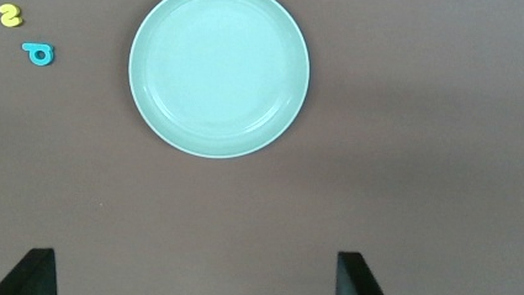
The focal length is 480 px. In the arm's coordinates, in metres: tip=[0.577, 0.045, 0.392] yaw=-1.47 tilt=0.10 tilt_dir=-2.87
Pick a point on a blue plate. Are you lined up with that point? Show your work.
Blue plate: pixel (220, 56)
Going straight down, the gripper lands at: (213, 69)
Error right in the image ≈ 0.008 m
Error up in the image ≈ 0.015 m
Image right, in the arm's axes = (cos(yaw), sin(yaw)) = (cos(-1.47), sin(-1.47)) = (0.101, -0.995)
Image up, in the arm's axes = (-sin(yaw), cos(yaw)) = (0.995, 0.101)
Move = error right · image right + error up · image up = 0.008 · (0.101, -0.995) + 0.015 · (0.995, 0.101) = (0.016, -0.006) m
Goal = tip + move = (0.577, 0.045) + (0.016, -0.006) = (0.593, 0.039) m
Length of the move = √(0.016² + (-0.006)²) = 0.017 m
Lined up (within 0.02 m)? 0.017 < 0.02, so yes
